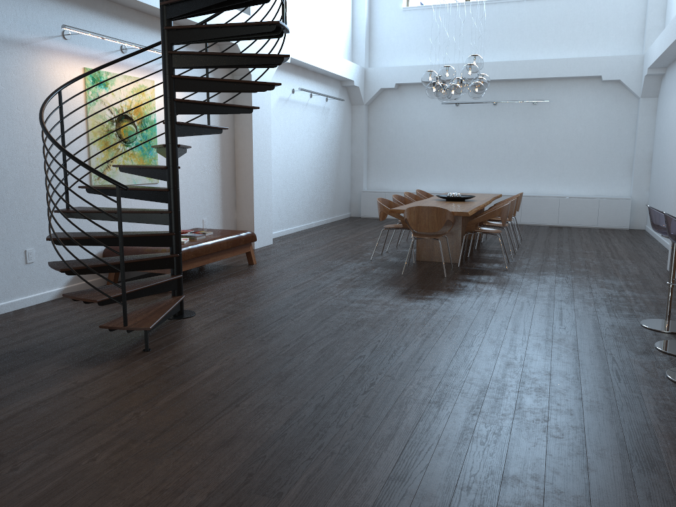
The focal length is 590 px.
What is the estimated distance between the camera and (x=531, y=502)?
7.86 feet

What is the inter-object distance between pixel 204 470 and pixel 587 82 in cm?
1168

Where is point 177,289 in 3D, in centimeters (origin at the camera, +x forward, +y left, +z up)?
(510, 139, -31)

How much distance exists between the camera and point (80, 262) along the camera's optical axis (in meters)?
4.23

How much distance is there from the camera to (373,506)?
93.2 inches

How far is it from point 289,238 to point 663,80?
7.42 meters

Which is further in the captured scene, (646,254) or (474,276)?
(646,254)

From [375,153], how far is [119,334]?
9841 millimetres

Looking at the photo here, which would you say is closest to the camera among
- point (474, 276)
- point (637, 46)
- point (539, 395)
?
point (539, 395)

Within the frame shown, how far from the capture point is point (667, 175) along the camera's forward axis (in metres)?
9.61

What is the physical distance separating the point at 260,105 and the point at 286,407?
6.31 meters

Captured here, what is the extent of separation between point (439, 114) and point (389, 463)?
1122cm

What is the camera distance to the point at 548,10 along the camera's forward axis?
11.9 meters

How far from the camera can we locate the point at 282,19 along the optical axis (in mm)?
4661

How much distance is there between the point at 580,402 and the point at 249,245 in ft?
16.3

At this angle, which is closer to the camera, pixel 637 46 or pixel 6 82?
pixel 6 82

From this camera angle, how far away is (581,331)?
4.76 m

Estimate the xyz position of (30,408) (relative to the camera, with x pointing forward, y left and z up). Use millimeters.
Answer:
(3249, 1706, -863)

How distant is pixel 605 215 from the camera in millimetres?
11673

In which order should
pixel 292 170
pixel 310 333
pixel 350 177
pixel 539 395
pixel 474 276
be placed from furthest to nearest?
pixel 350 177 > pixel 292 170 > pixel 474 276 > pixel 310 333 > pixel 539 395

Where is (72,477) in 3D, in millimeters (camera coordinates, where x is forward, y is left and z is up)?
(2561, 1163, -981)

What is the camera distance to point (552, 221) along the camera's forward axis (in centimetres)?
1205

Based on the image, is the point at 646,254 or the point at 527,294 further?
the point at 646,254
